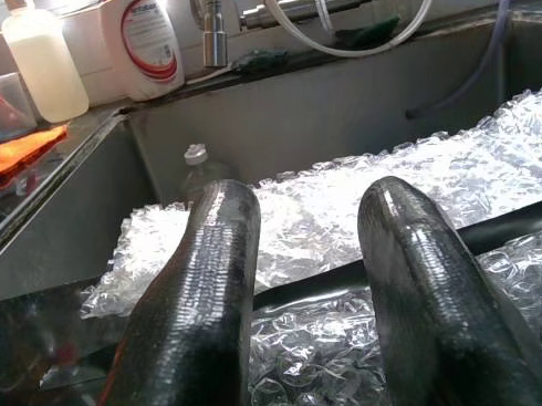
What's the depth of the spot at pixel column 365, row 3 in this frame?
56.5 centimeters
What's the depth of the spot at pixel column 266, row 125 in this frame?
59.5 centimeters
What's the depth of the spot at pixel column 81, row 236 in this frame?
38.6 centimeters
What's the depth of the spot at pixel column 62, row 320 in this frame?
18.2 centimeters
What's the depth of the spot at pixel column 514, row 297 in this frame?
12.0 centimeters
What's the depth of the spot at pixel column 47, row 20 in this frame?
55.3 centimeters
